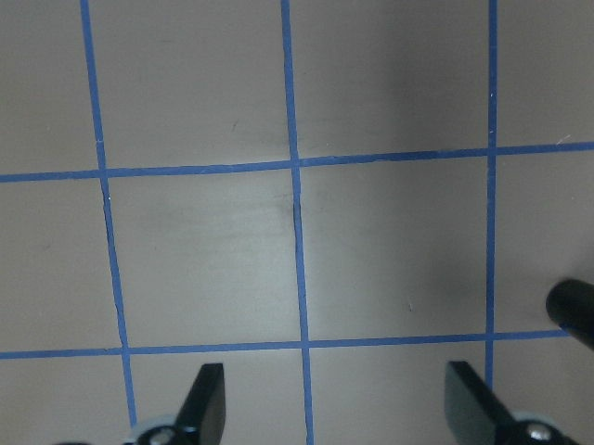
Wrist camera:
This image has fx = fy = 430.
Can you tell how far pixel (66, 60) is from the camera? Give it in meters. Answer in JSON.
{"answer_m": 0.522}
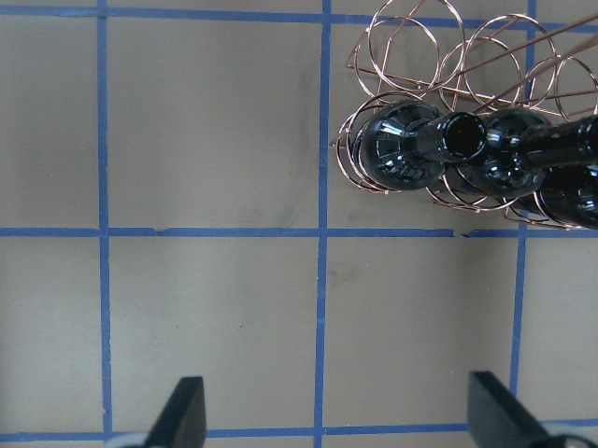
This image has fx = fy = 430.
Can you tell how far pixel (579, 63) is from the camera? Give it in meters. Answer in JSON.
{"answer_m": 0.497}
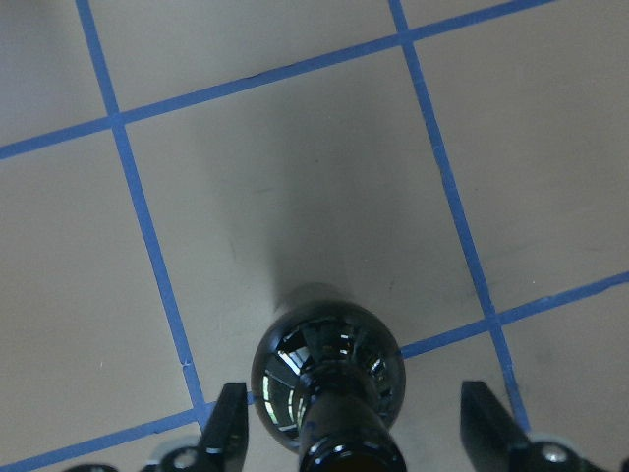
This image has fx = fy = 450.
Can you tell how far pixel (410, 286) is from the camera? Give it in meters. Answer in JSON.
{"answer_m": 0.365}
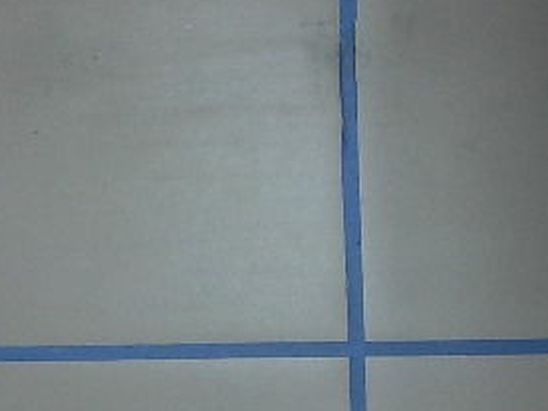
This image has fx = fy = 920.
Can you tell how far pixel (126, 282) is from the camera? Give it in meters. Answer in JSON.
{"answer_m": 0.571}
